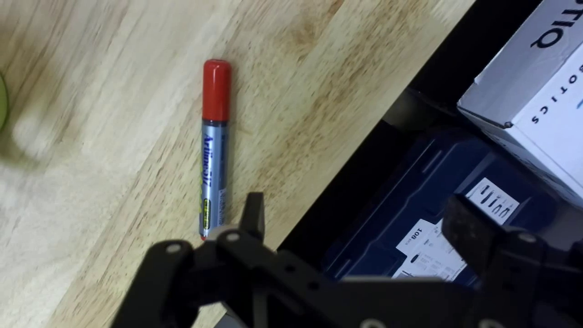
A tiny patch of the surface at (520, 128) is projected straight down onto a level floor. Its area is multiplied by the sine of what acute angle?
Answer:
88 degrees
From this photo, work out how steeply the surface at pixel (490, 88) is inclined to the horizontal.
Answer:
89 degrees
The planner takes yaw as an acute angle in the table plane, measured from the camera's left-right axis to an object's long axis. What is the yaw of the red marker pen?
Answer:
83 degrees
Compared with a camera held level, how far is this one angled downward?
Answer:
66 degrees
